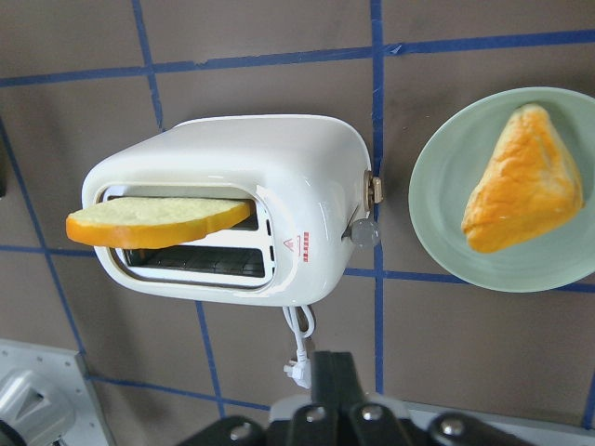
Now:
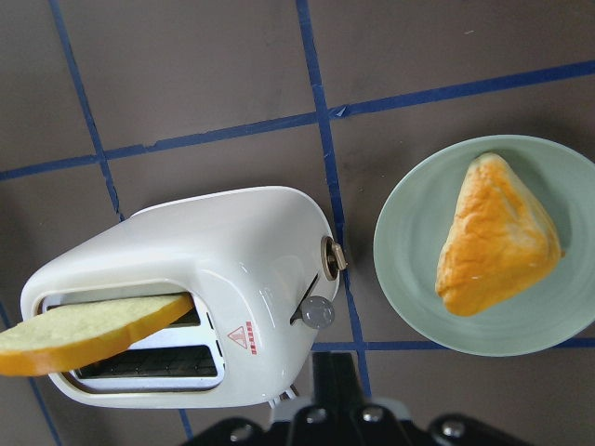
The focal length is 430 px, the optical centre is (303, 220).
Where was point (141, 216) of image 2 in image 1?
[188, 127]
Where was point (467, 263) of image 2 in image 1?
[497, 203]
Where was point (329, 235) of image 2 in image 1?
[369, 168]
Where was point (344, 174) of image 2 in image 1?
[390, 110]
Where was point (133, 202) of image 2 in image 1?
[176, 114]
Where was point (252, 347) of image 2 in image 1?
[305, 255]
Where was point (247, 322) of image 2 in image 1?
[305, 233]
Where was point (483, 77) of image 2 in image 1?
[540, 29]
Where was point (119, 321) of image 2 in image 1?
[196, 216]
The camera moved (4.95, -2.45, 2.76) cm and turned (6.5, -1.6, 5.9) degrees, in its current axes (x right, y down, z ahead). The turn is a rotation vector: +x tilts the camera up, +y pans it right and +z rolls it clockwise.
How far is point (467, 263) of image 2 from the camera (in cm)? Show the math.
Match in image 1: (497, 203)
Lens distortion: small
Without the rotation = (497, 203) rotated by (-6.5, 1.6, -5.9) degrees = (511, 231)
Disparity in x = 511 - 467 = 44 px
Pixels from centre = 511 - 303 = 208 px
Depth = (focal length * move right - pixels from centre * move ahead) / disparity = (430 * 4.95 - 208 * 2.76) / 44 = (2128.5 - 574.08) / 44 = 1554.42 / 44 = 35.3 cm
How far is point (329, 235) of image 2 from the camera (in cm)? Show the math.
Match in image 1: (369, 168)
Lens distortion: small
Without the rotation = (369, 168) rotated by (-6.5, 1.6, -5.9) degrees = (378, 210)
Disparity in x = 378 - 329 = 49 px
Pixels from centre = 378 - 303 = 75 px
Depth = (focal length * move right - pixels from centre * move ahead) / disparity = (430 * 4.95 - 75 * 2.76) / 49 = (2128.5 - 207) / 49 = 1921.5 / 49 = 39.2 cm
